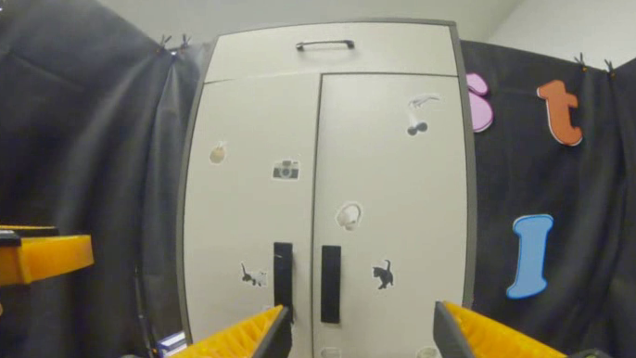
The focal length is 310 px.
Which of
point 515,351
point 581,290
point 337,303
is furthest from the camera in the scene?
point 581,290

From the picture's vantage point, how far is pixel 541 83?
82.2cm

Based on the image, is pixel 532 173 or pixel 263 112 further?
pixel 532 173

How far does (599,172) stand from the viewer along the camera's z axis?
0.719 meters

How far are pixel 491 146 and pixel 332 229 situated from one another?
65.8 cm

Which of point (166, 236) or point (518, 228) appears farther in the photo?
point (166, 236)

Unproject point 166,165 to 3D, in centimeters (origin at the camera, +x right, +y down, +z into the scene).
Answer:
(-57.5, -5.9, 101.8)

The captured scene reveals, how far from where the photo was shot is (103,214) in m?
0.800

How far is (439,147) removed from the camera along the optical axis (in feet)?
1.569

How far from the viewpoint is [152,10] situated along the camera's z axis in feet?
6.317

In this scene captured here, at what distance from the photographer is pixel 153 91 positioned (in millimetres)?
1040

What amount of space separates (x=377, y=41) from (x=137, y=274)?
111.5 centimetres

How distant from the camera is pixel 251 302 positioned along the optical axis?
476 mm

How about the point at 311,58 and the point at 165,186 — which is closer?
the point at 311,58

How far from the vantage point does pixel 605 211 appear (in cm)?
68.7

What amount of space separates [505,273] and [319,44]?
2.994 feet

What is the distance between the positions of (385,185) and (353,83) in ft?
0.747

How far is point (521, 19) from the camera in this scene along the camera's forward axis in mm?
1593

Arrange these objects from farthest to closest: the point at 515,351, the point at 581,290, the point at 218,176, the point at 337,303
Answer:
the point at 581,290 → the point at 218,176 → the point at 337,303 → the point at 515,351

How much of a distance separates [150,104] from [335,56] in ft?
2.789

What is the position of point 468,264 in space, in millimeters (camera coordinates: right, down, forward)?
(253, 167, 438)

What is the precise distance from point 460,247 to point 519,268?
545mm

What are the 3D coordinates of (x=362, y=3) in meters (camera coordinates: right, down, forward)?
(0.305, -1.640, 2.026)
